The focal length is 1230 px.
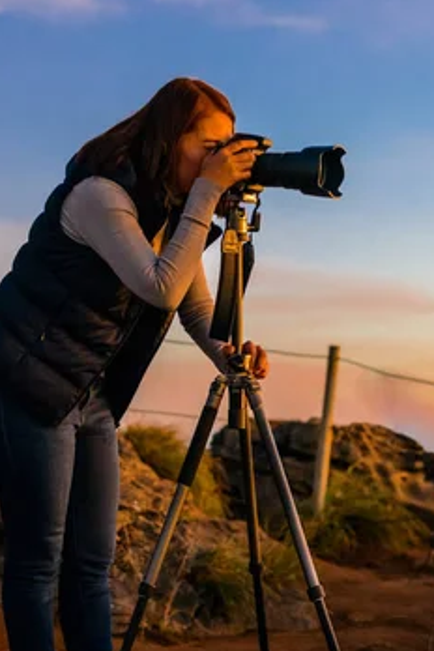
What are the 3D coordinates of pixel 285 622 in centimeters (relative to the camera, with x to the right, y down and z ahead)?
(36, 157, 657)

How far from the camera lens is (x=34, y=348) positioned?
3.67m

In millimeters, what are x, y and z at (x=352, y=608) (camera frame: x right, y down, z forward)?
(782, 1635, 7148)

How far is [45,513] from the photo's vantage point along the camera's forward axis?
377cm

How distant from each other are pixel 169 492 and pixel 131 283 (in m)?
3.85

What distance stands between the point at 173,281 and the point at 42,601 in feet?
3.77

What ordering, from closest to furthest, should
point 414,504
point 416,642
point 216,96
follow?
point 216,96 < point 416,642 < point 414,504

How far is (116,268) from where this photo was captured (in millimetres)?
3506

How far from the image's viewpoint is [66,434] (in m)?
3.77

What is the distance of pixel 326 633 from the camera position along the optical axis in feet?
12.0

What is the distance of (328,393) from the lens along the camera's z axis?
10282 millimetres

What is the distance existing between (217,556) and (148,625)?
0.62m

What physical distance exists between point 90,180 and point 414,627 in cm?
408

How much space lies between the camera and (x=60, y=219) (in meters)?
3.68

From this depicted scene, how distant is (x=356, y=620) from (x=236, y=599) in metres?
0.77

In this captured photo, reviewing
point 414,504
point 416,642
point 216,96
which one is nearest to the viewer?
point 216,96

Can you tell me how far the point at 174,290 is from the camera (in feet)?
11.5

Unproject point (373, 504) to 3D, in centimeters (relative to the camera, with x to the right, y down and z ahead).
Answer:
(118, 134, 931)

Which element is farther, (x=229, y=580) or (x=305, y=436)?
(x=305, y=436)

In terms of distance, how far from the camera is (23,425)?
3.72m

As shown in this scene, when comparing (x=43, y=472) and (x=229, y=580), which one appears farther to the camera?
(x=229, y=580)

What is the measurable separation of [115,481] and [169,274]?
2.95 ft

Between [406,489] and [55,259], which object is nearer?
[55,259]
